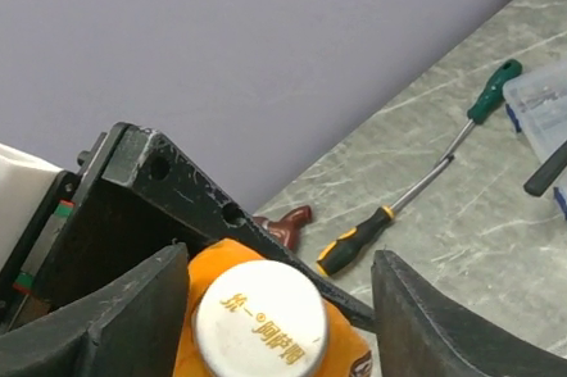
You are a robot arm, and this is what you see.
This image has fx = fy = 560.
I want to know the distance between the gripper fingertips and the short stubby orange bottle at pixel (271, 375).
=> 3.4 centimetres
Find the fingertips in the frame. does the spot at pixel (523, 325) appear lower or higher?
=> lower
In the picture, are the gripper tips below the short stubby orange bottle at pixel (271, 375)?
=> no
